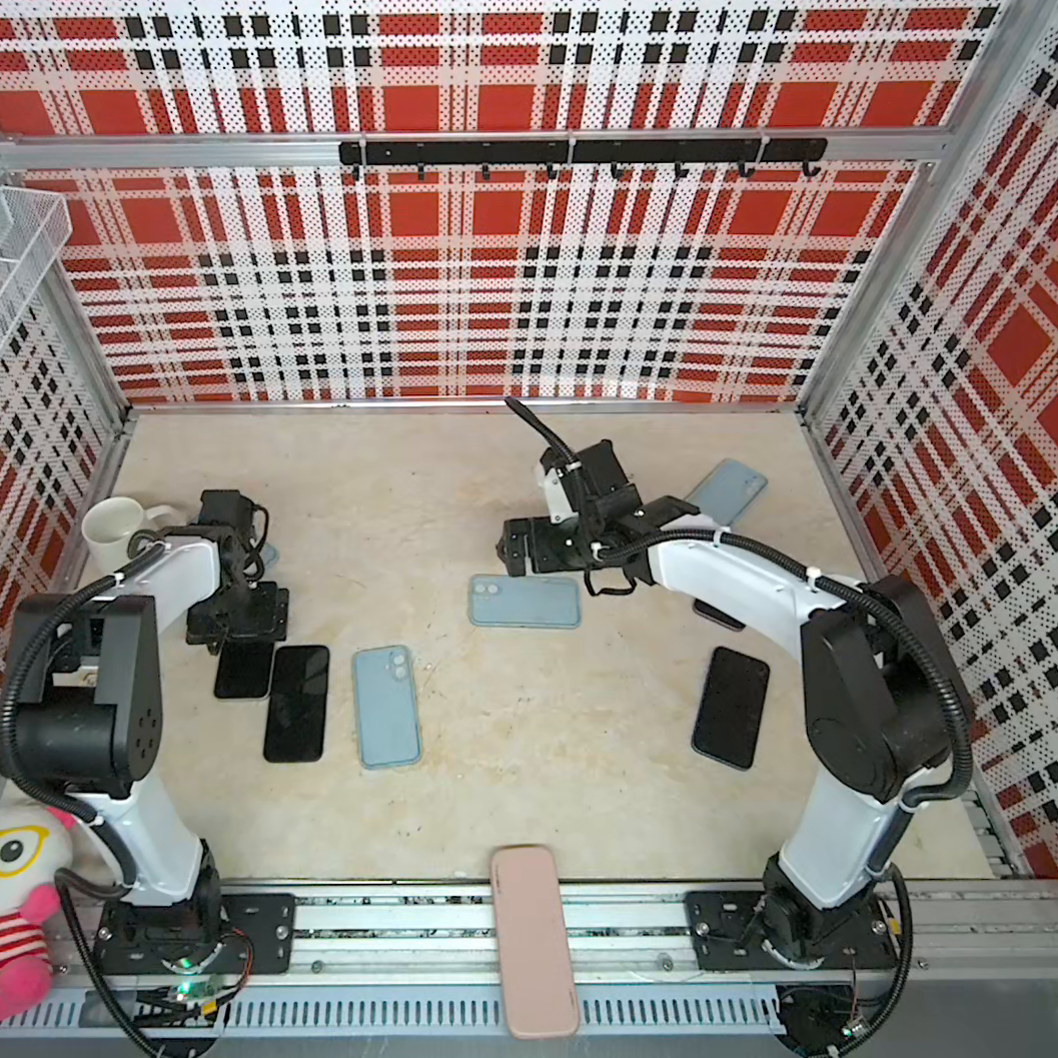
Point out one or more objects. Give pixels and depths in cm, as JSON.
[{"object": "black hook rail", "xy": [742, 153], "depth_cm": 89.9}, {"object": "black phone", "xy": [720, 722], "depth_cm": 90.4}, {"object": "pink phone case", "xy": [534, 950], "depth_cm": 72.4}]
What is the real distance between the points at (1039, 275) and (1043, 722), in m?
0.492
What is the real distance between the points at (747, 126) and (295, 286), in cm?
64.5
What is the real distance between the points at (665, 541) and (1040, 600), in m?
0.501
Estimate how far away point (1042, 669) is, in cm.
80.7
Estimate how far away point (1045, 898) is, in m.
0.782
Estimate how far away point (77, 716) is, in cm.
49.0
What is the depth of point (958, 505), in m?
0.933
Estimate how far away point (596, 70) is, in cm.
85.9
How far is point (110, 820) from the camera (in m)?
0.534
